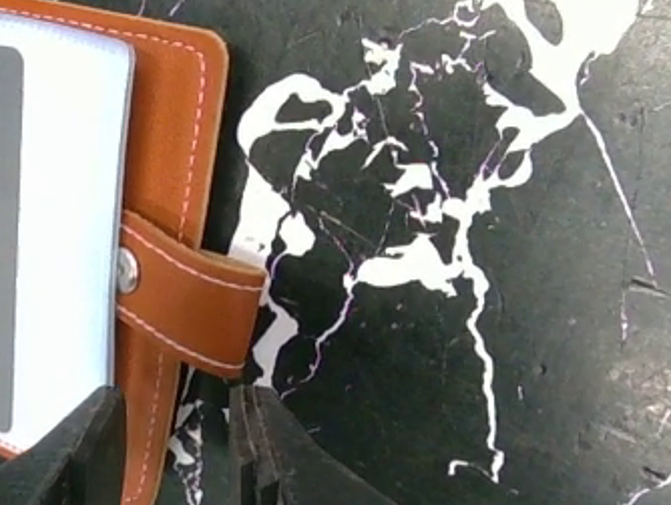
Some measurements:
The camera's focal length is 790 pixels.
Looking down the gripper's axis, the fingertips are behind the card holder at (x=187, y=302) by 1.9 centimeters.
